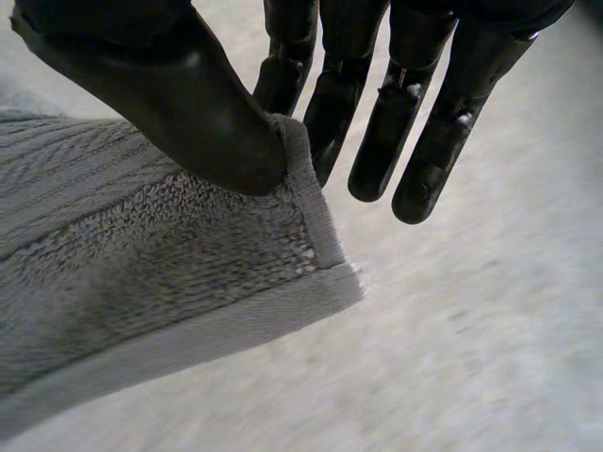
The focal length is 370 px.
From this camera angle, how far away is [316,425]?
497 millimetres

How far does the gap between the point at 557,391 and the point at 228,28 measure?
32.52 inches

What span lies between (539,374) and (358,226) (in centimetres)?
38.6

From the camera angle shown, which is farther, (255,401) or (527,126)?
(527,126)

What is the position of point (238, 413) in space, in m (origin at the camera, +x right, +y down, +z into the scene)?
(-0.076, 0.246, 0.476)

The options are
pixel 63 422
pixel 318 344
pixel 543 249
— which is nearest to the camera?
pixel 63 422

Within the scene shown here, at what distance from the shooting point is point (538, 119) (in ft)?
2.539

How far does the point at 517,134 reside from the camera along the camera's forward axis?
751 millimetres

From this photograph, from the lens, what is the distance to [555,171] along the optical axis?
0.752m

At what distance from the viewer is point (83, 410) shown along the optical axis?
0.430 meters

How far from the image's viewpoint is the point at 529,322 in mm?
632

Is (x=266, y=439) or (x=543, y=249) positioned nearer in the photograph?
(x=266, y=439)

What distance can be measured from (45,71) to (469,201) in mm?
727

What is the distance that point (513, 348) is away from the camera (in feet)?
2.008

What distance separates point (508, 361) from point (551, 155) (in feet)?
1.434

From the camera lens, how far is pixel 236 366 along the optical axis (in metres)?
0.494

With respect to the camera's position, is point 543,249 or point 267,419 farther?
point 543,249

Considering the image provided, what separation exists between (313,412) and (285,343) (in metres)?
0.099

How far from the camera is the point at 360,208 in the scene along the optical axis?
626 millimetres

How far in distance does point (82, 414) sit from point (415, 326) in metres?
0.468

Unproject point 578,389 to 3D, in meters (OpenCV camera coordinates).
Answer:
(0.466, 0.277, 0.611)

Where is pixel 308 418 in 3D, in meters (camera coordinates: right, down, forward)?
(0.014, 0.263, 0.496)

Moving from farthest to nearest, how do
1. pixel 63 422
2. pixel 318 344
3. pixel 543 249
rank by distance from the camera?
pixel 543 249, pixel 318 344, pixel 63 422
